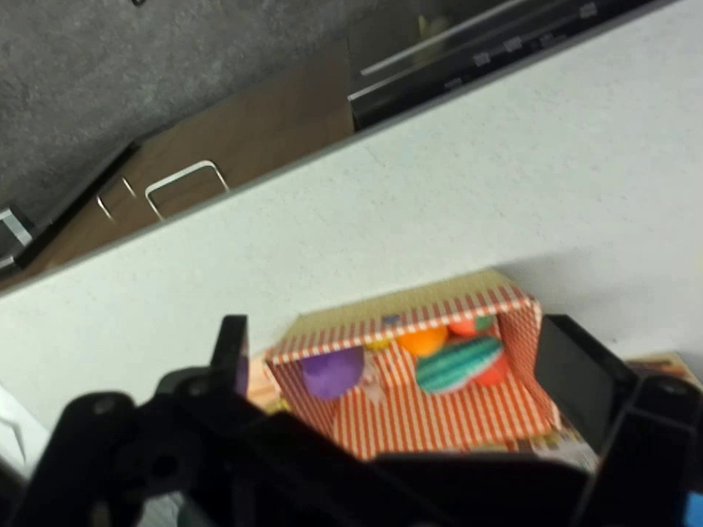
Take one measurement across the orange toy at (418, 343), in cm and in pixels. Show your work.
Physical size: about 4.7 cm
Edges: (403, 347), (447, 338)
Apparent size = sqrt((447 - 403)^2 + (347 - 338)^2) = 45 px
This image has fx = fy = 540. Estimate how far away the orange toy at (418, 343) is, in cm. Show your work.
Depth = focal length * physical size / apparent size = 540 * 4.7 / 45 = 56.4 cm
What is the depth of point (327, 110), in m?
0.707
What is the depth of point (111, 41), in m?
1.371
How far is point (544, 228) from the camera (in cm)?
55.2
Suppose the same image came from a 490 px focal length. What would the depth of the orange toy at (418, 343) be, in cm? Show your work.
Depth = focal length * physical size / apparent size = 490 * 4.7 / 45 = 51.2 cm
